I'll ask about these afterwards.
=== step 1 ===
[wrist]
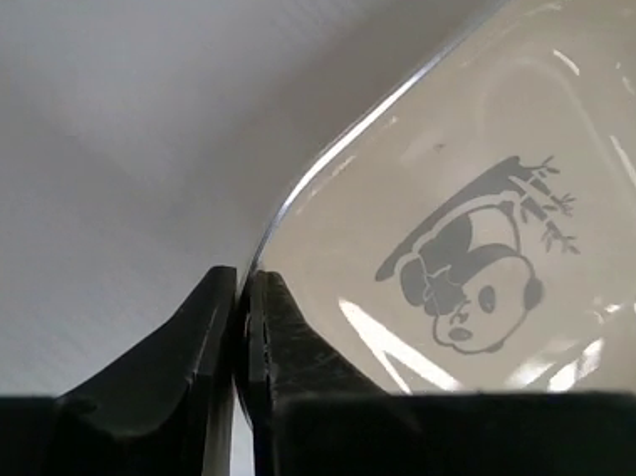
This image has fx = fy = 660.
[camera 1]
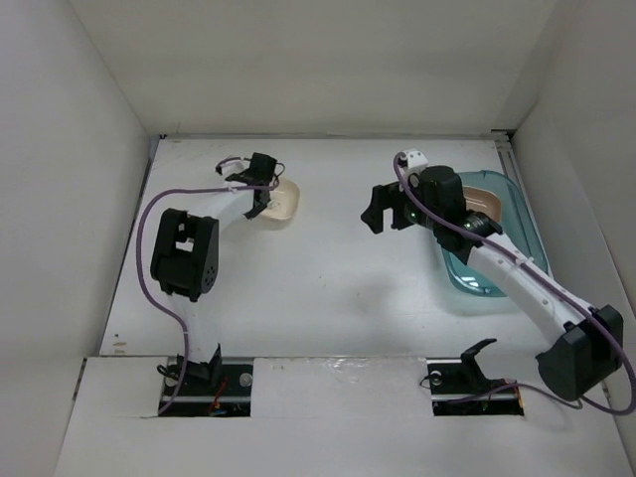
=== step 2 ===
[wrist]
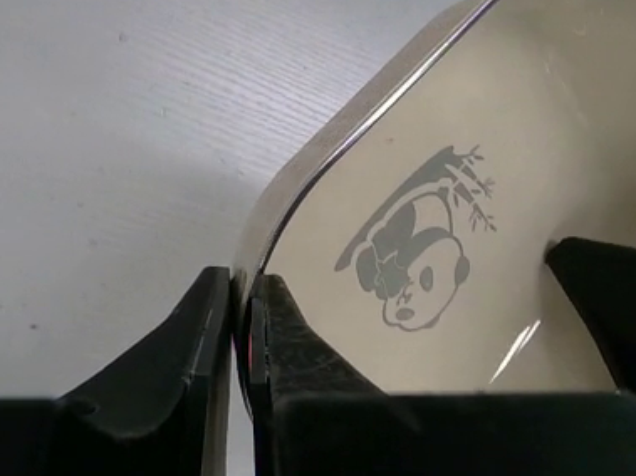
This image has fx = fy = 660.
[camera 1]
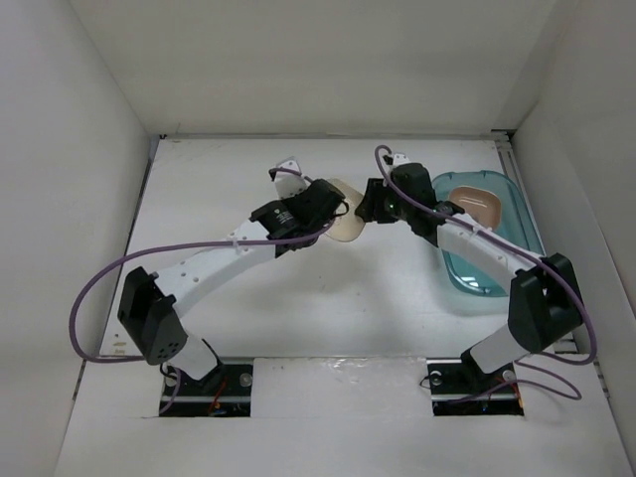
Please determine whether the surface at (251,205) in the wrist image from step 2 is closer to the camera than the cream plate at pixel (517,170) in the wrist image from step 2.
Nope
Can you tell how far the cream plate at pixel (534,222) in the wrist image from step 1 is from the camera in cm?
17.6
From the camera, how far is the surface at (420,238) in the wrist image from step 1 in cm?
17.2
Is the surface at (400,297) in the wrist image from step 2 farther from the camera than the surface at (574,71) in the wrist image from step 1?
Yep
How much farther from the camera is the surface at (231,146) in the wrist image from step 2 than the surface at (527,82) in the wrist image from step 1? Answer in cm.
16.9
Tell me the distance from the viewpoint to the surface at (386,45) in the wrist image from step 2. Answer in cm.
36.1
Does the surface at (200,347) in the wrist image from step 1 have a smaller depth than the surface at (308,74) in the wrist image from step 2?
Yep
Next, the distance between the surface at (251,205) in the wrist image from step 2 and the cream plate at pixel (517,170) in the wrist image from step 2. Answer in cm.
16.7
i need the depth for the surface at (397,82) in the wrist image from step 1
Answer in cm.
16.3
